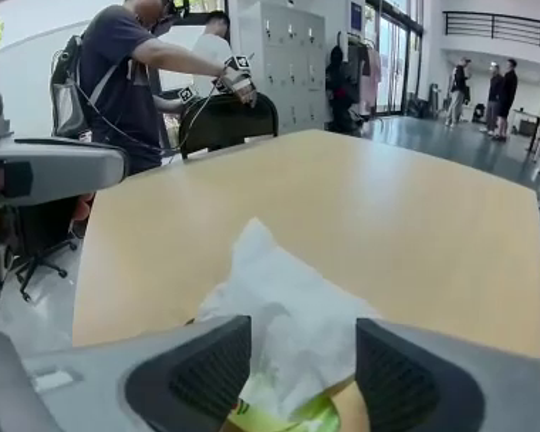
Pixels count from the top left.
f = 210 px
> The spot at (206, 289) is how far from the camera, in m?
That's 0.261m.
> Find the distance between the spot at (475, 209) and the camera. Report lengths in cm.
Roughly 32.3cm from the viewpoint.
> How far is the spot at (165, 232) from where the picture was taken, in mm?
It's 383mm away.
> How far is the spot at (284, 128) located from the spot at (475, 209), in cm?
Close to 214.6cm.
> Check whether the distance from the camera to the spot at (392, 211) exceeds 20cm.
Yes
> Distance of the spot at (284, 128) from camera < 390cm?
Yes
